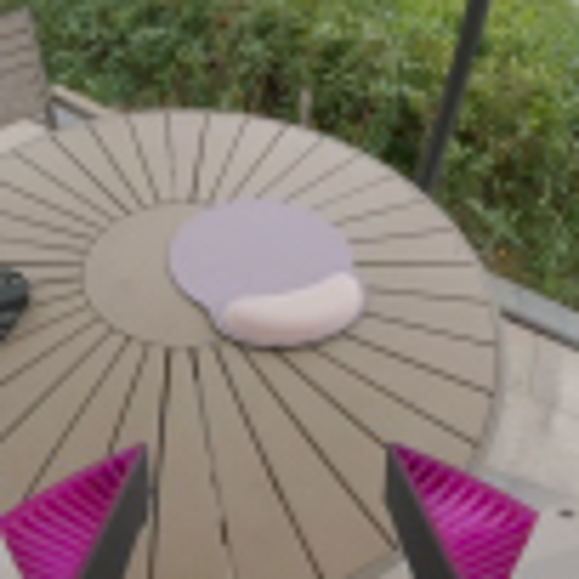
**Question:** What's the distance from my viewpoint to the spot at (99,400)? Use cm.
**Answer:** about 45 centimeters

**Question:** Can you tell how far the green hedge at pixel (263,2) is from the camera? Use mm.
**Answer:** about 1879 millimeters

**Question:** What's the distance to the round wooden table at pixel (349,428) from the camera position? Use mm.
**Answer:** about 471 millimeters

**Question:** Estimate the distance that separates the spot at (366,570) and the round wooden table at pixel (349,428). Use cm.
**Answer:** about 15 centimeters

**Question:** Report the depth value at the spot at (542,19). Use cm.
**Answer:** about 143 centimeters

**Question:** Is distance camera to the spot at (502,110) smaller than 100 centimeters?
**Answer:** no

